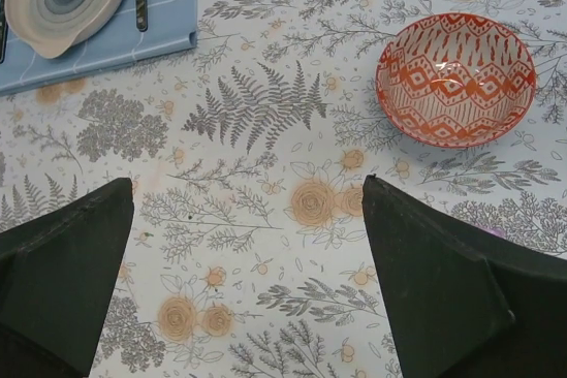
(1) How much do the fingers need to go left or right to get in line with the orange patterned bowl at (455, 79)? Give it in cm. A rough figure will do. Tell me briefly.
Solution: About 19 centimeters to the right.
(2) How much approach distance remains between the fingertips and the orange patterned bowl? Give it in cm. A rough figure will do. Tell me briefly.
Solution: Close to 19 centimeters.
